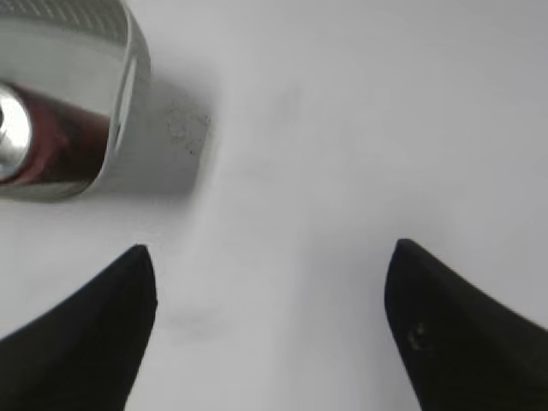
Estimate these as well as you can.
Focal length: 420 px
### Point <2, 311> is how far from point <99, 278>?
1) 0.207 m 2) 0.365 m
2) 0.365 m

### Checking: how far is point <273, 147> from my camera right now?
1) 0.193 m 2) 0.560 m 3) 0.393 m 4) 0.276 m
3) 0.393 m

### Depth of point <332, 328> from the viewer?
1) 2.121 m 2) 0.678 m 3) 0.384 m 4) 1.200 m
3) 0.384 m

